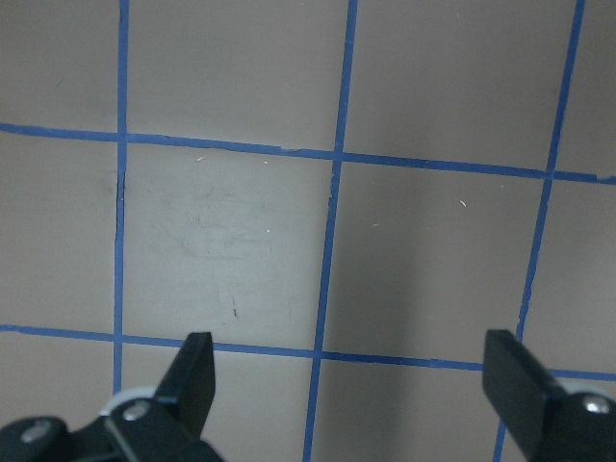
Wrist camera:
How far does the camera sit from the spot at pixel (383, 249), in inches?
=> Roughly 20.6 inches from the viewpoint.
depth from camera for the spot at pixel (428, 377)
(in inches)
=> Looks like 21.8 inches.
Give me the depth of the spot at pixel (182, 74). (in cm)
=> Somewhere near 48.6 centimetres.
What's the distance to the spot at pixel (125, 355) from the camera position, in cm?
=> Somewhere near 54.7 centimetres.
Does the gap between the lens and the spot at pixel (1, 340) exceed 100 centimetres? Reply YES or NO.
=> NO
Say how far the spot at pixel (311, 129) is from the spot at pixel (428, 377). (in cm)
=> Around 33.2 centimetres, point to point.
